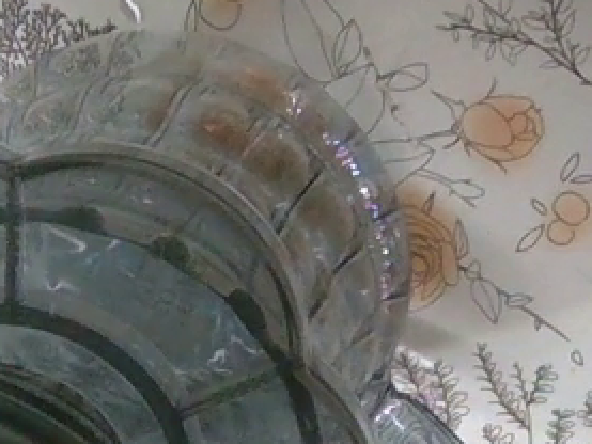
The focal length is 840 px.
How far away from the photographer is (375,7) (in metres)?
0.189

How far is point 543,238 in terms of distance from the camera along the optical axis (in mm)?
203

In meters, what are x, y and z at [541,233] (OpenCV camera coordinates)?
(0.059, 0.003, 0.203)

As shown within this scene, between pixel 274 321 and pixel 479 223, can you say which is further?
pixel 479 223

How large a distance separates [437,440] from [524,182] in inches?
2.65

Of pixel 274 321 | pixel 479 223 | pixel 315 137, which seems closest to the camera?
pixel 274 321

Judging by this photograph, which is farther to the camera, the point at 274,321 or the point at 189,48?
the point at 189,48

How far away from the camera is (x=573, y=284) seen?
0.206 meters

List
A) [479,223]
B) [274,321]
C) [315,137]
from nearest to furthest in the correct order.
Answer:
[274,321], [315,137], [479,223]

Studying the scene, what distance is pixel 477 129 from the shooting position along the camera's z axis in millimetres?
196

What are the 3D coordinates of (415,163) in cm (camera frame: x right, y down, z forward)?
(2.9, -1.4, 19.9)

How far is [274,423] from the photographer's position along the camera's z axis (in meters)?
0.107

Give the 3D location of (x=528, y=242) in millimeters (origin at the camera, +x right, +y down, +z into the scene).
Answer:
(56, 5, 203)

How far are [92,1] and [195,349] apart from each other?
11.7 cm

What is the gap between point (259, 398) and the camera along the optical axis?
106 mm

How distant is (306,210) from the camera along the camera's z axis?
0.519ft

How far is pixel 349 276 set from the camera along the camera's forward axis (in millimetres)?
171

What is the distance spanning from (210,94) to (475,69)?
65 mm

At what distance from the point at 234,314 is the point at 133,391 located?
0.015 meters

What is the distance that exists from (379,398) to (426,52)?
0.084m

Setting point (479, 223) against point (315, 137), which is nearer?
point (315, 137)

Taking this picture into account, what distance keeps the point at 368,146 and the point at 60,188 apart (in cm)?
10.8

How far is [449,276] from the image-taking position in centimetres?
20.7
